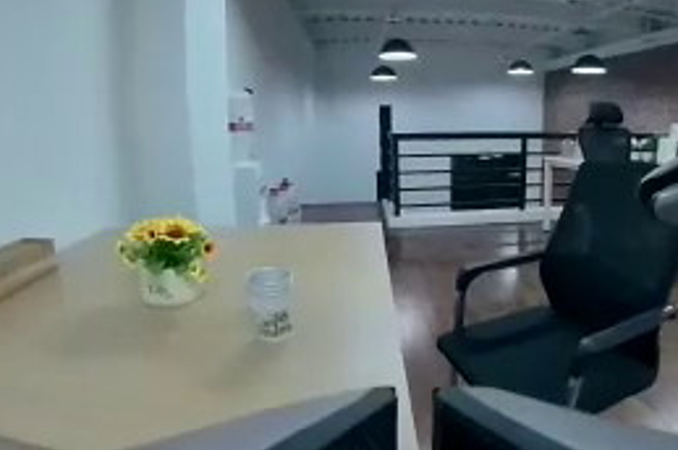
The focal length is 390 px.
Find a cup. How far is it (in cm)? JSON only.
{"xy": [273, 302], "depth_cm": 58.5}
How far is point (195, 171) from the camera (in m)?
1.575
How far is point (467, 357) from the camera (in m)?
1.055
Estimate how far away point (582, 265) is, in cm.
116.2
